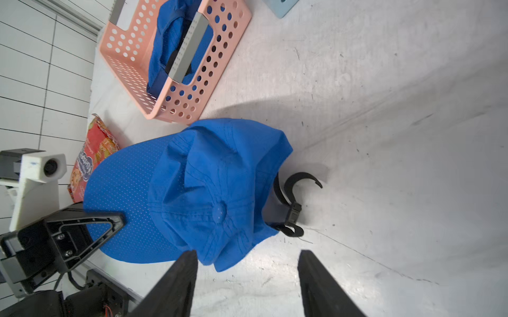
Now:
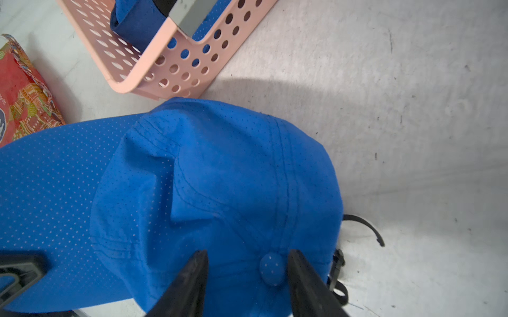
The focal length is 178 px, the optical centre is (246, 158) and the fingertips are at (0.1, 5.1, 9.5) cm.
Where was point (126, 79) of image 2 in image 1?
[152, 112]
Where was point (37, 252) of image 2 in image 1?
[121, 211]
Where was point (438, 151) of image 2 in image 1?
[337, 109]
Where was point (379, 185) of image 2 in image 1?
[308, 141]
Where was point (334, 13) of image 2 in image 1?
[265, 48]
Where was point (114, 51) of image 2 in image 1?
[148, 102]
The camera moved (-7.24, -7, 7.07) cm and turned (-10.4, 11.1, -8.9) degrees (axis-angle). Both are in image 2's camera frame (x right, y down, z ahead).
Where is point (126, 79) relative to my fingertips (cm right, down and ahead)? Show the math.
Same point in image 1: (152, 112)
Lens distortion: small
With the camera's turn undone = (152, 112) rotated by (10.4, -11.1, 8.9) degrees = (105, 45)
Disparity in y = 45 - 79 = -34 px
Pixels from centre = 45 - 158 = -113 px
Depth = (focal length · move down - pixels from centre · move ahead) / disparity = (178 · (-7) - (-113) · 7.07) / (-34) = (-1246 - (-798.91)) / (-34) = -447.09 / (-34) = 13.1 cm
Right of the camera ≈ -8.9 cm
Down from the camera ≈ -5.4 cm
From the fingertips = (right, down, depth) - fingertips = (-8.9, -5.4, 13.1) - (0.1, 5.1, 9.5) = (-9.0, -10.5, 3.6) cm
Between the fingers? no
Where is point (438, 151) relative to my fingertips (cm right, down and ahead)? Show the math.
Same point in image 1: (337, 109)
Lens distortion: small
With the camera's turn undone = (337, 109) rotated by (10.4, -11.1, 8.9) degrees = (310, 90)
Disparity in x = 310 - 438 = -128 px
Pixels from centre = 310 - 246 = 64 px
Depth = (focal length · move right - pixels from centre · move ahead) / disparity = (178 · (-7.24) - 64 · 7.07) / (-128) = (-1288.72 - 452.48) / (-128) = -1741.2 / (-128) = 13.6 cm
Right of the camera = (x - centre x) · depth / focal length = (438 - 246) · 13.6 / 178 = 14.7 cm
Down from the camera = (y - centre y) · depth / focal length = (151 - 158) · 13.6 / 178 = -0.5 cm
From the fingertips = (right, down, depth) - fingertips = (14.7, -0.5, 13.6) - (0.1, 5.1, 9.5) = (14.6, -5.6, 4.1) cm
Between the fingers? no
